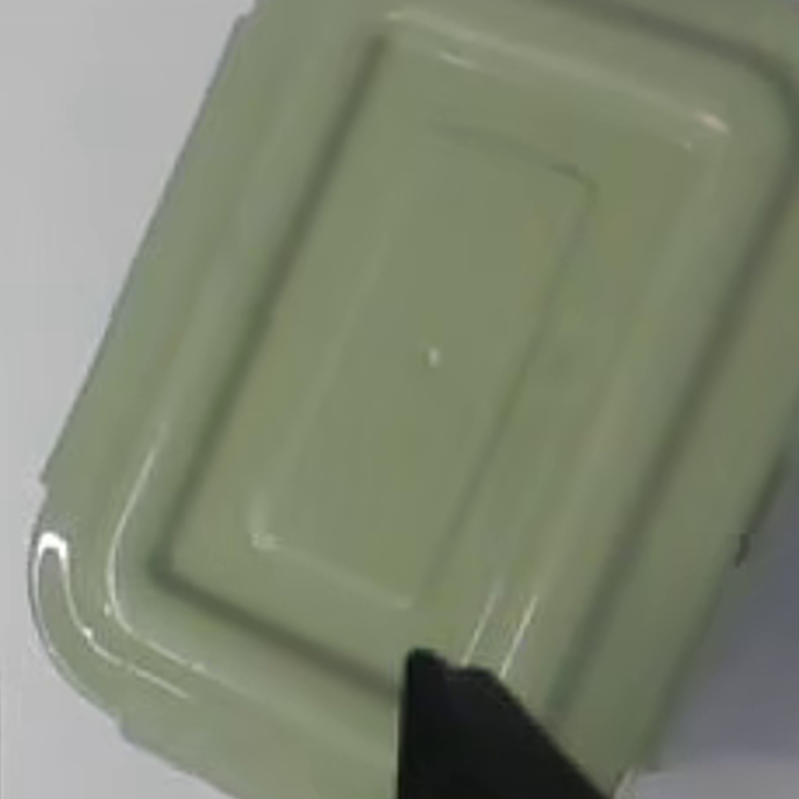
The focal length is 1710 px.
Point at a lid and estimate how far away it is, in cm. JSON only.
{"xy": [507, 273], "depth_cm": 25.2}
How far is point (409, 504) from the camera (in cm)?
25.4
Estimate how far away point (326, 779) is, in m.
0.26
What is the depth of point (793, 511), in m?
0.29
